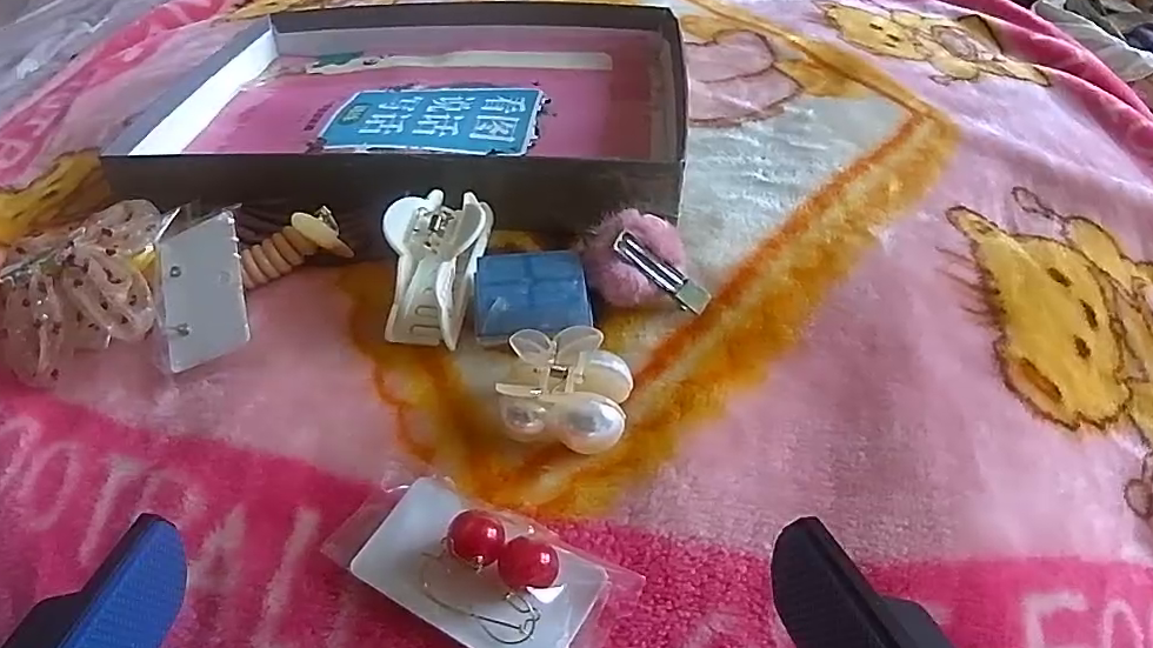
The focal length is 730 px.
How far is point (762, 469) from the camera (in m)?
0.226
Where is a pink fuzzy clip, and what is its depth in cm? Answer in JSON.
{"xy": [606, 271], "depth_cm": 27.2}
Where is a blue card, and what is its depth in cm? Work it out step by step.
Pixel: (482, 122)
Opposite edges: (327, 121), (537, 121)
Span in pixels = 537 − 327 = 210 px
Real span ≈ 12.6 cm
Distance = focal length × real span / span in pixels = 730 × 12.6 / 210 = 43.8 cm
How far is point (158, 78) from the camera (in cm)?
52.9
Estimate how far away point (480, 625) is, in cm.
19.3
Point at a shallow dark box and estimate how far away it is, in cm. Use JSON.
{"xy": [534, 191], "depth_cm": 31.2}
